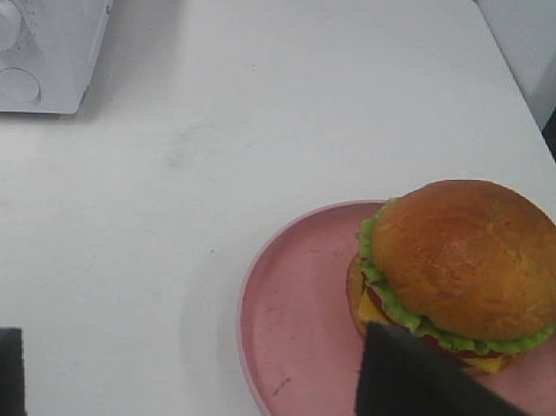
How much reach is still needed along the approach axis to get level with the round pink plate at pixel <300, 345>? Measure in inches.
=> 9.0 in
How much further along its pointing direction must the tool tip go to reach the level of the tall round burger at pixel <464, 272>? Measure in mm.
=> 183 mm
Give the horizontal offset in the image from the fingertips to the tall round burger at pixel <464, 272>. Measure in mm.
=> right by 148 mm
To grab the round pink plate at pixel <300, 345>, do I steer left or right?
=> right
